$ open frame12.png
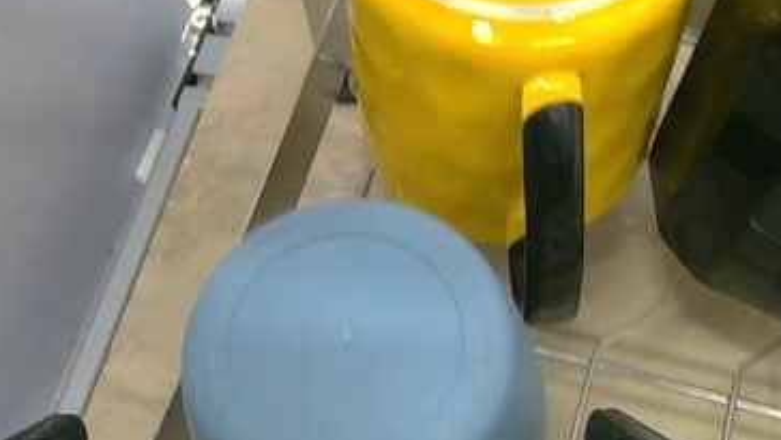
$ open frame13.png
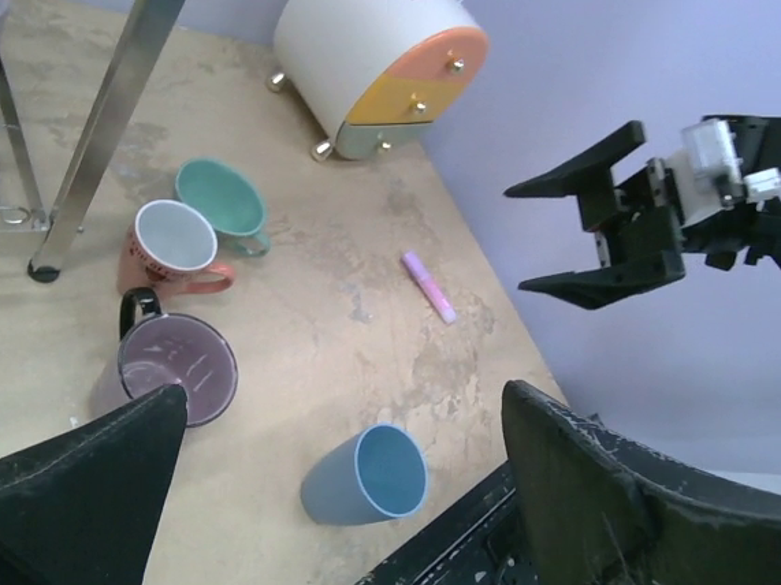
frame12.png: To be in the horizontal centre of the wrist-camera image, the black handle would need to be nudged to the left.
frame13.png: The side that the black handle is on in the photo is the left.
